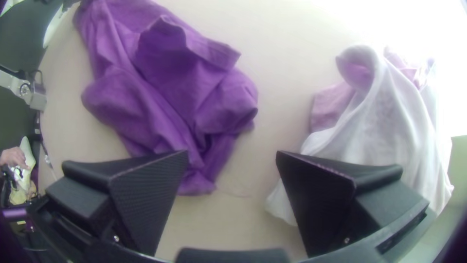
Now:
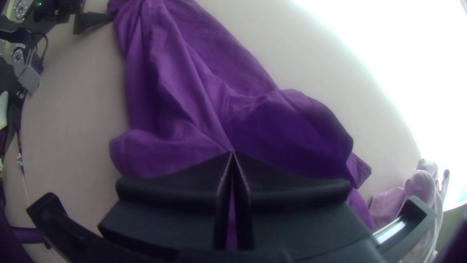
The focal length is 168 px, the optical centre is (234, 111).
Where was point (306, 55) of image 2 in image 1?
out of view
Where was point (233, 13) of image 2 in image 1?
out of view
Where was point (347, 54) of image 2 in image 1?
out of view
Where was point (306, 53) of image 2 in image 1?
out of view
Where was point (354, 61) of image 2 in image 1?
out of view
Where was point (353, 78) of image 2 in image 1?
out of view
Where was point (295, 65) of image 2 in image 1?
out of view
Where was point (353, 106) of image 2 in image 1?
[270, 7]
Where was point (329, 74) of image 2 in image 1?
out of view
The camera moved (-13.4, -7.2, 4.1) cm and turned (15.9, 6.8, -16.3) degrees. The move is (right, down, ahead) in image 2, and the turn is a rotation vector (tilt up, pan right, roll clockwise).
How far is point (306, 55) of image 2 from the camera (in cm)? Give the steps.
In image 1: out of view, so can't triangulate
Estimated depth ~ 25.6 cm
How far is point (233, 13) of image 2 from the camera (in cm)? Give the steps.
In image 1: out of view, so can't triangulate
Estimated depth ~ 27.9 cm
